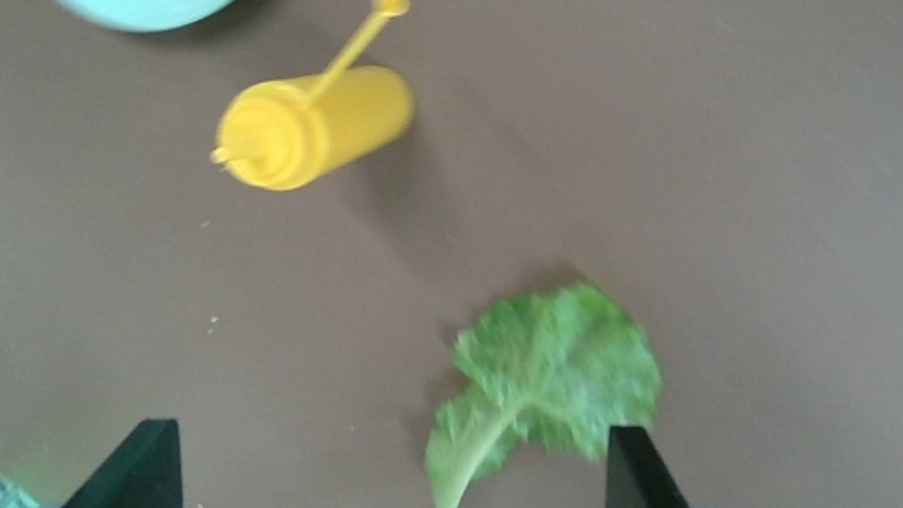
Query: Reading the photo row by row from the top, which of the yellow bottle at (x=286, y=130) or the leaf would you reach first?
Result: the yellow bottle
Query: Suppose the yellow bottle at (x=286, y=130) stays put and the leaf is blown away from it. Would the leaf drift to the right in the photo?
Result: yes
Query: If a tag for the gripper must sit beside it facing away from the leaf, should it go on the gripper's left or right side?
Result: left
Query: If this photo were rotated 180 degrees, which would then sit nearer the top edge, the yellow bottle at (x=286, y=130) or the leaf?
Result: the leaf
